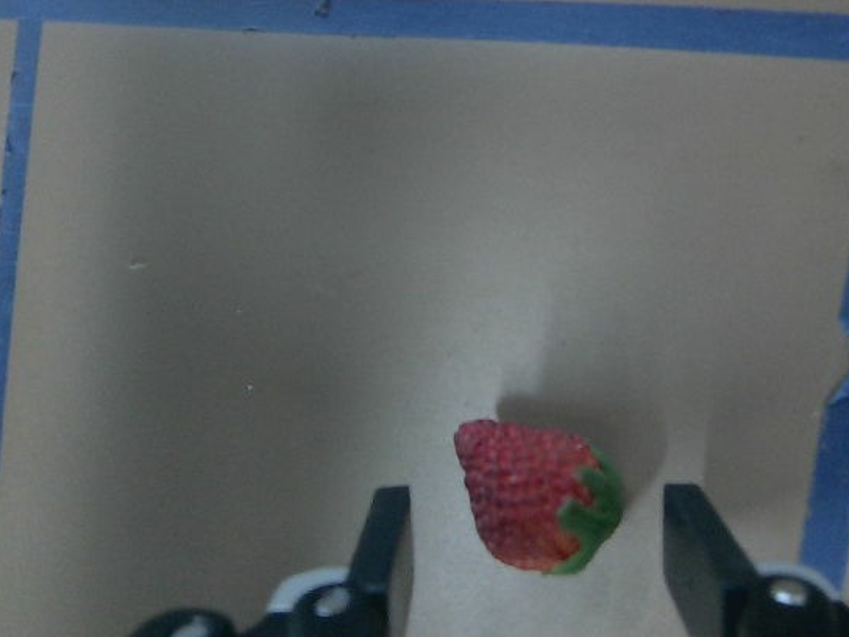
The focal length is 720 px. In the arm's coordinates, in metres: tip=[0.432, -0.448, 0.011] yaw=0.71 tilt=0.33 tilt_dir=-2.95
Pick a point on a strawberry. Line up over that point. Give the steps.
Strawberry: pixel (543, 489)
Going straight down, the gripper lands at: (536, 526)
Gap right in the picture ~ 0.004 m
Gap up in the picture ~ 0.011 m
Picture right, in the arm's axes = (cos(yaw), sin(yaw)) = (cos(0.71), sin(0.71)) = (0.758, 0.652)
Picture up, in the arm's axes = (-sin(yaw), cos(yaw)) = (-0.652, 0.758)
Move = gap right * picture right + gap up * picture up = 0.004 * (0.758, 0.652) + 0.011 * (-0.652, 0.758) = (-0.004, 0.011) m
Target = tip + move = (0.432, -0.448) + (-0.004, 0.011) = (0.428, -0.437) m
Length of the move = sqrt((-0.004)**2 + 0.011**2) = 0.012 m
Lined up already (within 0.02 m)? 0.012 < 0.02, so yes
